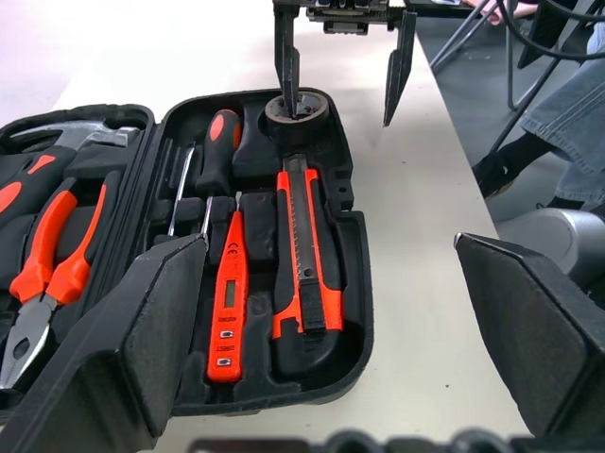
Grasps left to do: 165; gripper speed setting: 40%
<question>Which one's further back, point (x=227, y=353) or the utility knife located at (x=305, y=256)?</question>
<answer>The utility knife located at (x=305, y=256).</answer>
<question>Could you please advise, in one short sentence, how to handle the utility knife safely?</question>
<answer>Keep the blade retracted and hold it by its handle.</answer>
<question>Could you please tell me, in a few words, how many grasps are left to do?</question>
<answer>165 grasps left</answer>
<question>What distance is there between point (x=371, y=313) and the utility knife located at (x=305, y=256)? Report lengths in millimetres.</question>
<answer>~50 mm.</answer>
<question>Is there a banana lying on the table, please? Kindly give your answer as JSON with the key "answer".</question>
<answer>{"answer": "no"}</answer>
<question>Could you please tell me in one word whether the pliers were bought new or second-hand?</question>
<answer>Unknown</answer>
